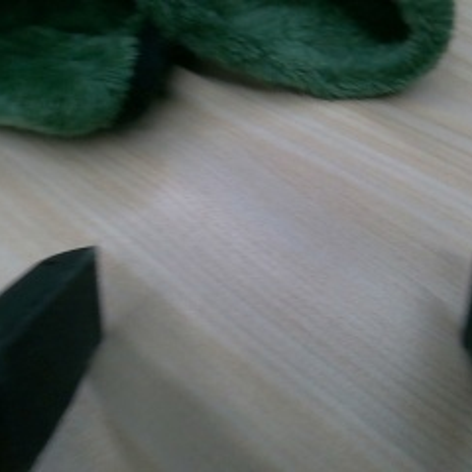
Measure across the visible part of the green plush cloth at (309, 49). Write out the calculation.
True span ≈ 8.0 cm
Endpoints: (187, 49), (445, 49)
Span in pixels = 445 − 187 = 258 px
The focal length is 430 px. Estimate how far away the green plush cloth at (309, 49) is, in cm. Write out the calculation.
Distance from the camera = focal length × true span / span in pixels = 430 × 8.0 / 258 = 13.3 cm
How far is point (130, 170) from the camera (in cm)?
12.3
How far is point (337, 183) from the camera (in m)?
0.12
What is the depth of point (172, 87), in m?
0.14
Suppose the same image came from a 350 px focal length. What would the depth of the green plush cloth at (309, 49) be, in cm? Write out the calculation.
Distance from the camera = focal length × true span / span in pixels = 350 × 8.0 / 258 = 10.9 cm
